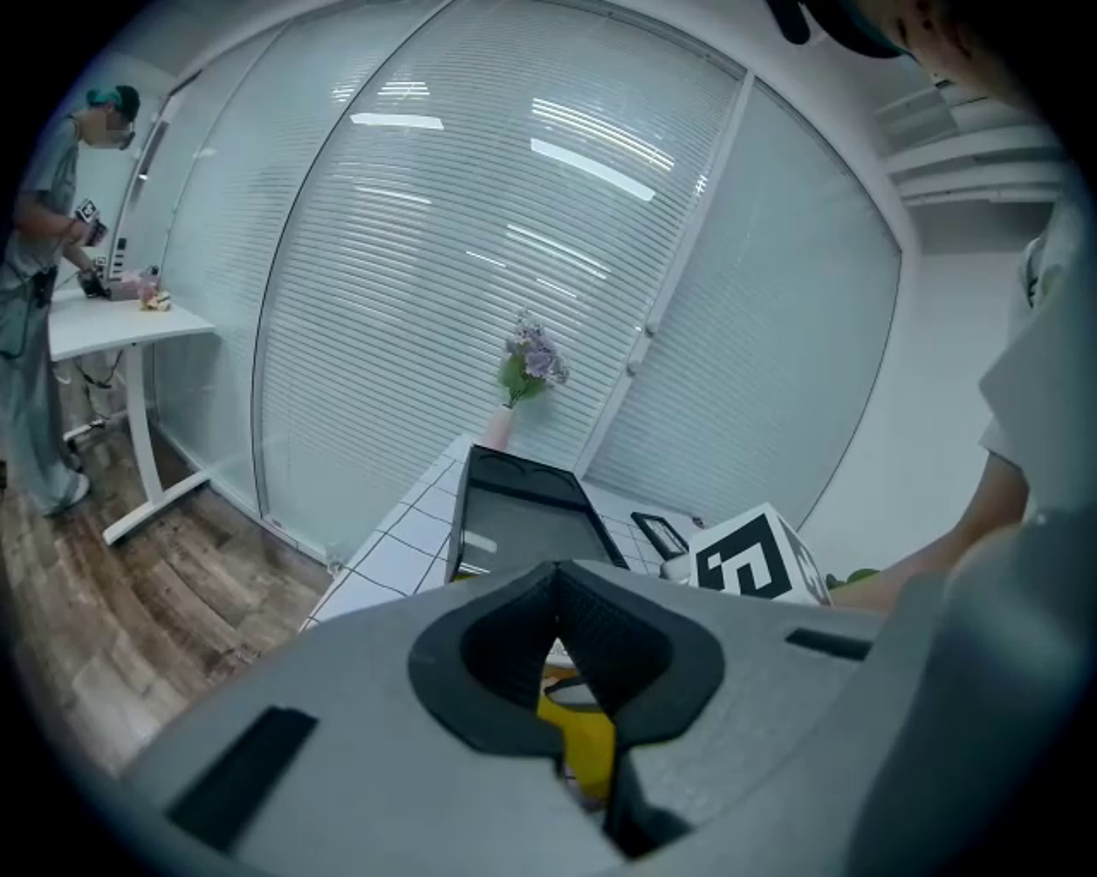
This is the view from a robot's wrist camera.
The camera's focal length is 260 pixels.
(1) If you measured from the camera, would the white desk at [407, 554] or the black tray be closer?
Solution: the white desk
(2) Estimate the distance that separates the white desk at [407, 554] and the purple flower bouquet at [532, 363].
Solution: roughly 36.2 cm
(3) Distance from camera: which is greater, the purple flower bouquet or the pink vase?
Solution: the pink vase
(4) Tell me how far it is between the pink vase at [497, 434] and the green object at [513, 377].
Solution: roughly 13.2 cm
